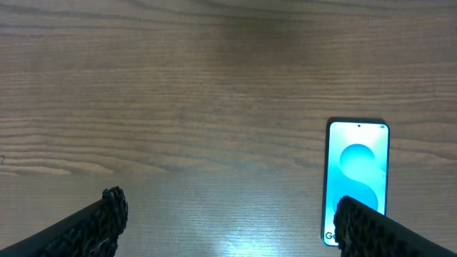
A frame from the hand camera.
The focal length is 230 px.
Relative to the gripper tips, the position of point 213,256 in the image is lower.
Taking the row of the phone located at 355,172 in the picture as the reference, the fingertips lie below it.
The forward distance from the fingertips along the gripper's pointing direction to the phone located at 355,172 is 6.5 in.
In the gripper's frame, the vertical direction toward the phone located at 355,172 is down.
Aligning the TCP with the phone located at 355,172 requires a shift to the right.
